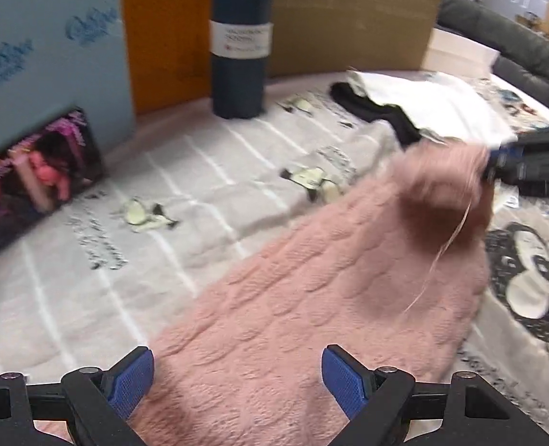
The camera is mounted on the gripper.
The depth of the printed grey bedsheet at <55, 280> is 8.5 inches.
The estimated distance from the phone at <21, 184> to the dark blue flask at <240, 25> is 10.2 inches.
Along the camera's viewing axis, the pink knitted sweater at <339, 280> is 8.7 inches out.
